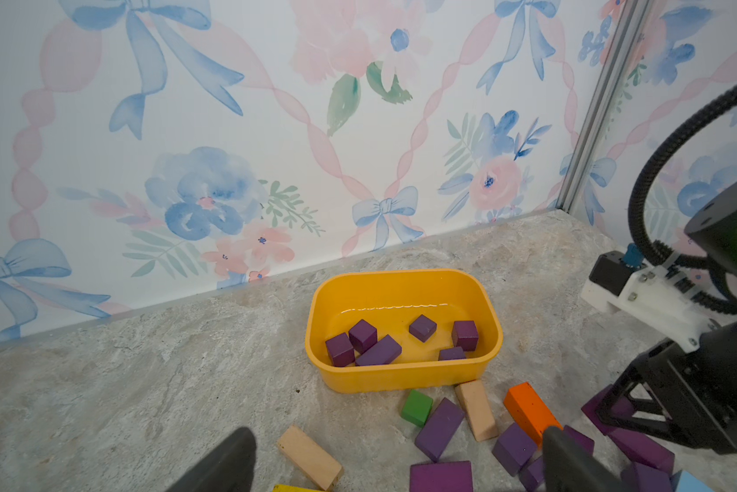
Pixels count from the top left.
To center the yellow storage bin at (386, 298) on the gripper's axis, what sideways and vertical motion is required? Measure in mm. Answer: Left: 21 millimeters / down: 165 millimeters.
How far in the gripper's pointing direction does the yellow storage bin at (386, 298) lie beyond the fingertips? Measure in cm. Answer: Roughly 33.8 centimeters.
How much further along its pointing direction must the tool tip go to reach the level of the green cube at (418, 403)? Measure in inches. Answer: Roughly 7.3 inches.
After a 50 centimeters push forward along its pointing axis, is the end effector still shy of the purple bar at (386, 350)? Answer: Nope.
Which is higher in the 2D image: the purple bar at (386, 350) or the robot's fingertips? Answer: The purple bar at (386, 350).
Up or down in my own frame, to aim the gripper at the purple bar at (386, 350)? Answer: Down.
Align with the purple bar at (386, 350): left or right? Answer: Left.
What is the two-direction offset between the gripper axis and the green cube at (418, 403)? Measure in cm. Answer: Right: 2.3 centimeters / down: 20.4 centimeters.
